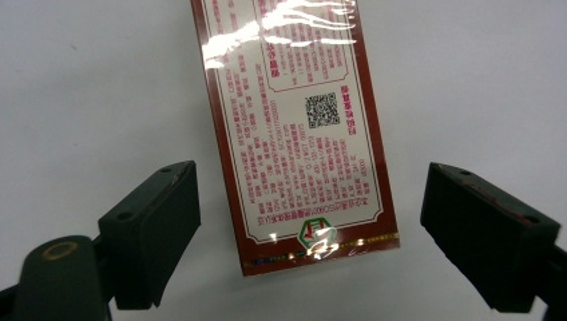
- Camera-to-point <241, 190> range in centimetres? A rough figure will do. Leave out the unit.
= 11
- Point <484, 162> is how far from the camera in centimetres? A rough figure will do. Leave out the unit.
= 13
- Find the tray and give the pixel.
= tray not found
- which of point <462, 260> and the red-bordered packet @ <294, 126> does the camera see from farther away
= red-bordered packet @ <294, 126>
